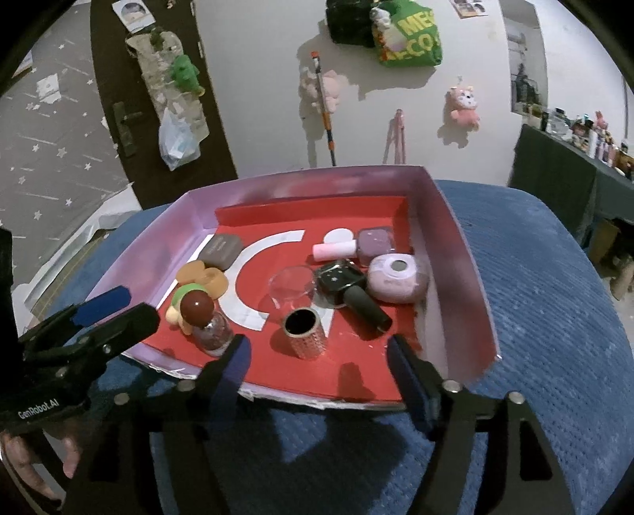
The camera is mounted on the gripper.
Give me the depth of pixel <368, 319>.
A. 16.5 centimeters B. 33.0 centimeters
A
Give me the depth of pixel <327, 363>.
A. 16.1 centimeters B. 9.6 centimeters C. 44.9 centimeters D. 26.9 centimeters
A
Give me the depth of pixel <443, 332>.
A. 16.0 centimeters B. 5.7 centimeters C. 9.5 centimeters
A
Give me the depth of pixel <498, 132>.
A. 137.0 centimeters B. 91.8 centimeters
B
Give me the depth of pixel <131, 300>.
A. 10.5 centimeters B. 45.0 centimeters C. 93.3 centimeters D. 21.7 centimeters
D
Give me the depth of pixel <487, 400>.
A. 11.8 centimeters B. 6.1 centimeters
B
